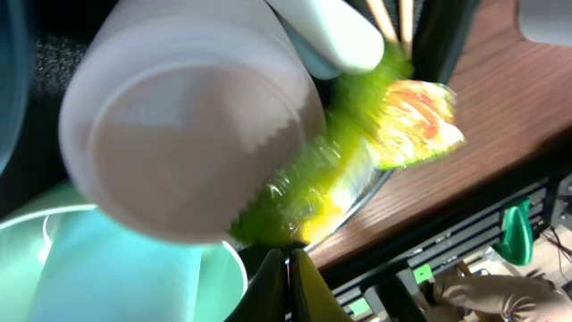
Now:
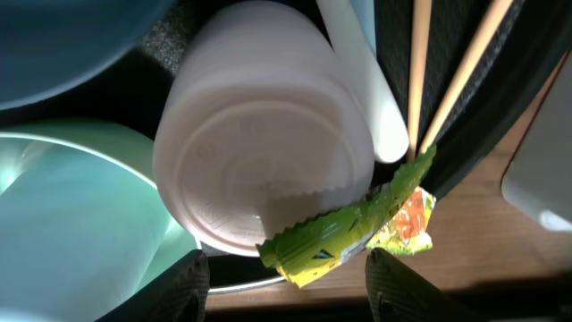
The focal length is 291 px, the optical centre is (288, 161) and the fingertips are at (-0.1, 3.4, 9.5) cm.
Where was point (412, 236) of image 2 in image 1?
[434, 134]
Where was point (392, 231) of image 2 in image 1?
[412, 138]
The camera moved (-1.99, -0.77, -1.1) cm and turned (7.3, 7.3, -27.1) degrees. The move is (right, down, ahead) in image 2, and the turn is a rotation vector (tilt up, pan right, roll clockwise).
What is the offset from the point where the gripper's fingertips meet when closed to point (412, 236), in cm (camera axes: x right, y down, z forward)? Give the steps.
Match in image 1: (434, 134)
Lens distortion: small
Corrected for the turn = (434, 134) rotated by (-7.3, -7.3, 27.1) degrees = (381, 228)
Disparity in x = 381 - 412 = -31 px
Pixels from centre = 381 - 288 = 93 px
Depth = (focal length × move right - pixels from centre × move ahead) / disparity = (291 × (-1.99) - 93 × (-1.1)) / (-31) = (-579.09 - (-102.3)) / (-31) = -476.79 / (-31) = 15.4 cm
Right of the camera = (x - centre x) × depth / focal length = (412 - 288) × 15.4 / 291 = 6.6 cm
Down from the camera = (y - centre y) × depth / focal length = (236 - 161) × 15.4 / 291 = 4.0 cm
Offset = (right, down, depth) - fingertips = (6.6, 4.0, 15.4) - (-0.1, 3.4, 9.5) = (6.7, 0.6, 5.9) cm
Between the fingers? no
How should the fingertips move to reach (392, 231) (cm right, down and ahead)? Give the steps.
Match in image 1: (412, 138)
Lens distortion: small
Corrected for the turn = (412, 138) rotated by (-7.3, -7.3, 27.1) degrees = (361, 223)
Disparity in x = 361 - 392 = -31 px
Pixels from centre = 361 - 288 = 73 px
Depth = (focal length × move right - pixels from centre × move ahead) / disparity = (291 × (-1.99) - 73 × (-1.1)) / (-31) = (-579.09 - (-80.3)) / (-31) = -498.79 / (-31) = 16.1 cm
Right of the camera = (x - centre x) × depth / focal length = (392 - 288) × 16.1 / 291 = 5.8 cm
Down from the camera = (y - centre y) × depth / focal length = (231 - 161) × 16.1 / 291 = 3.9 cm
Offset = (right, down, depth) - fingertips = (5.8, 3.9, 16.1) - (-0.1, 3.4, 9.5) = (5.9, 0.5, 6.6) cm
Between the fingers? no
